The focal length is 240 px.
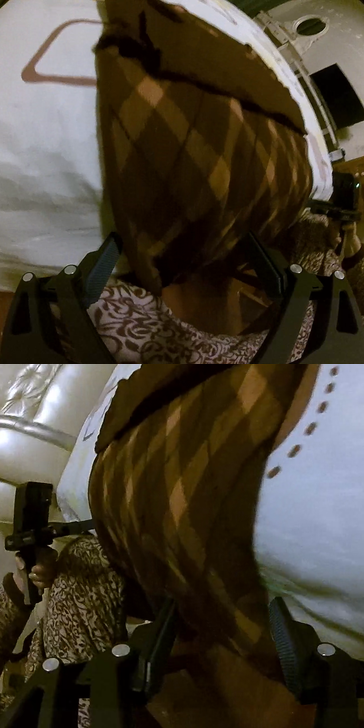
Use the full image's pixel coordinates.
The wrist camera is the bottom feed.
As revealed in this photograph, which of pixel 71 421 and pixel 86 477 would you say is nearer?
pixel 86 477

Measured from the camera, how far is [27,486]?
0.34 m

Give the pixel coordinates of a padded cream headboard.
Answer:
(26, 417)

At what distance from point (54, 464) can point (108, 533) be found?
2.731ft

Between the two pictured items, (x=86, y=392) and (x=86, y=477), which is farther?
(x=86, y=392)

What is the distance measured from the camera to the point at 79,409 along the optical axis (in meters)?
0.94

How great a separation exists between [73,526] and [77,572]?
0.09 meters

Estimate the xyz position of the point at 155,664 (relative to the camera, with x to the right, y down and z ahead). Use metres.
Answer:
(-0.010, 0.040, 0.076)

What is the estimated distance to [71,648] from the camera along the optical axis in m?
0.31

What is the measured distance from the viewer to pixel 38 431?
0.88 metres

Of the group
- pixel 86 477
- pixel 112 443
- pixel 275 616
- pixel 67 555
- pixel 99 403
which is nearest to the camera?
pixel 275 616

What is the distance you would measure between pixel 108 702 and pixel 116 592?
0.37 m

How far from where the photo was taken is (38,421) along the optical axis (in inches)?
34.50

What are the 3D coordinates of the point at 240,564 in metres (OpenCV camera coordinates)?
(0.034, 0.011, 0.141)

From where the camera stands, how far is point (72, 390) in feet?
2.96

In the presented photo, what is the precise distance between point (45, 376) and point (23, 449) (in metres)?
0.39

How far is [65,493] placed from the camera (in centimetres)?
78.2

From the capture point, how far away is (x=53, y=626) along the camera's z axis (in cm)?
32.7
